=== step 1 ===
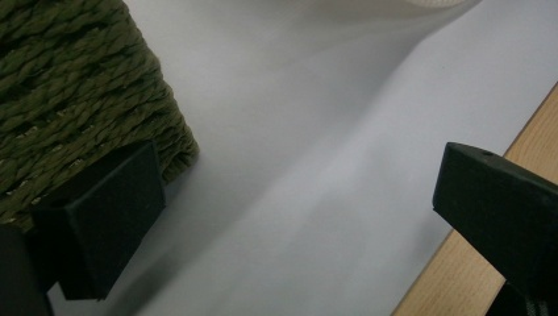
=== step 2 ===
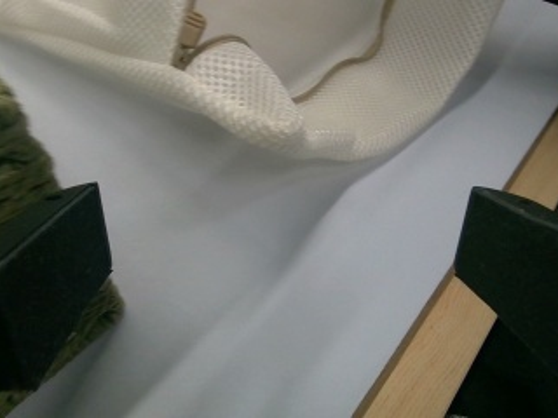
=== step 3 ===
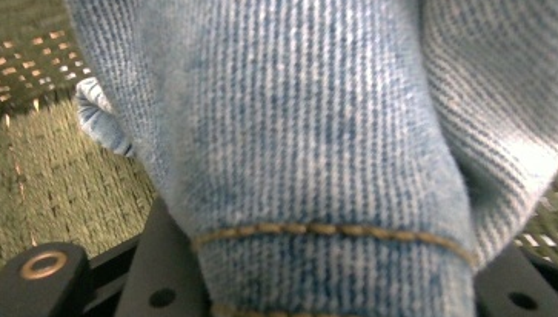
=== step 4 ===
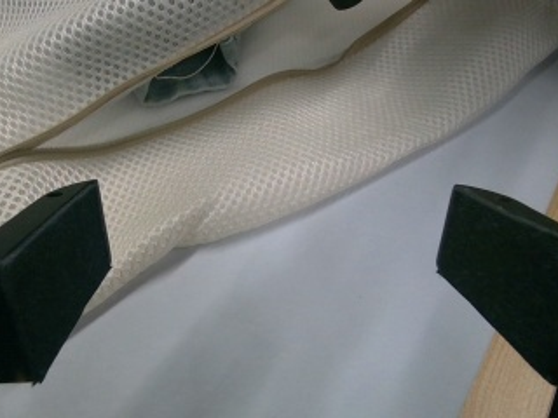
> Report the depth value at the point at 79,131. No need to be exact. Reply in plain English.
Roughly 18 cm.
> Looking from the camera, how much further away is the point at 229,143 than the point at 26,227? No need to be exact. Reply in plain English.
Around 12 cm, I think.
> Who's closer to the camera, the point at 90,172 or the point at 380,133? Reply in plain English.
The point at 90,172, it seems.
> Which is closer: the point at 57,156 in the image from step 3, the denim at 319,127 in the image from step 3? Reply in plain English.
It's the denim at 319,127 in the image from step 3.
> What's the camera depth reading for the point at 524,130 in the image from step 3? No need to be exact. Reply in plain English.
Somewhere near 6 cm.
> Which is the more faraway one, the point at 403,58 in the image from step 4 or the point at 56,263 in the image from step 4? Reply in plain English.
The point at 403,58 in the image from step 4 is more distant.
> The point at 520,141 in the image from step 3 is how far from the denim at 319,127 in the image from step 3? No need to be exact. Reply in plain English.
4 cm
